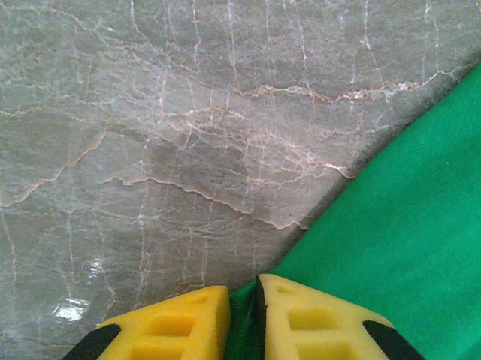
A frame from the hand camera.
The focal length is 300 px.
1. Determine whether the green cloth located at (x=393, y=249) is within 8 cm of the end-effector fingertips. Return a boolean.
True
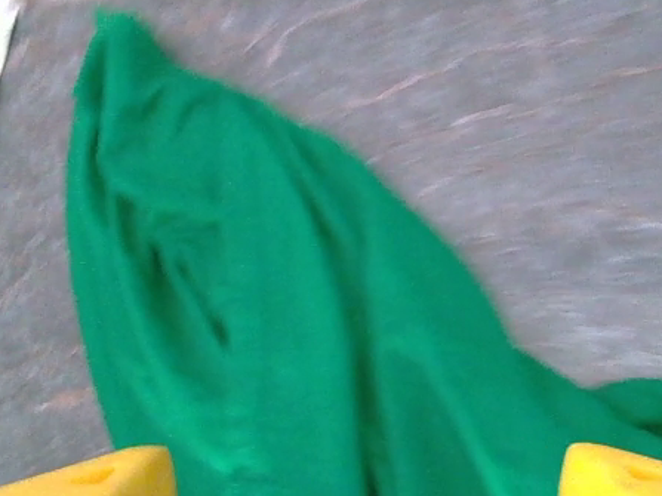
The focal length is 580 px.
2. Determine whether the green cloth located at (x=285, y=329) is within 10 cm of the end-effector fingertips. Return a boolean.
False
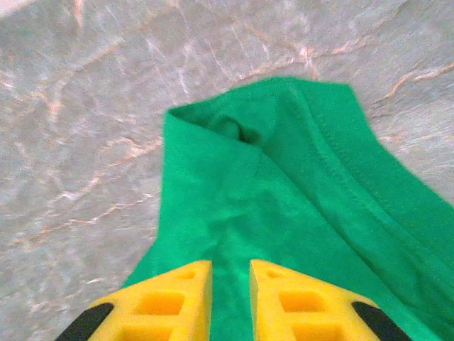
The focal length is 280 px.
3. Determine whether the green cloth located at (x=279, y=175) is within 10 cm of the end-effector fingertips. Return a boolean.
True
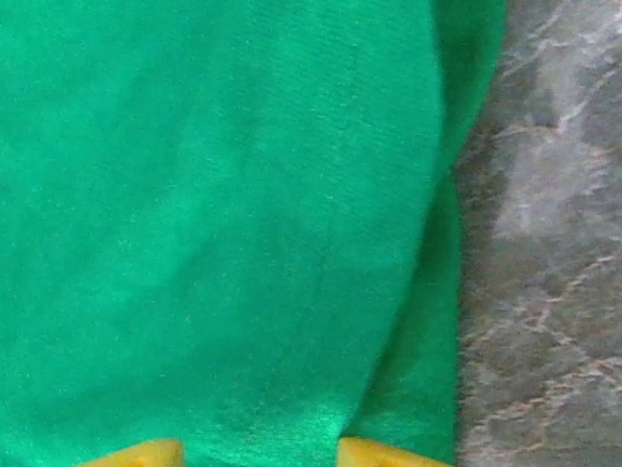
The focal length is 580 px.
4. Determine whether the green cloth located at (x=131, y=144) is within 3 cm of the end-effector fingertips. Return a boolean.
False
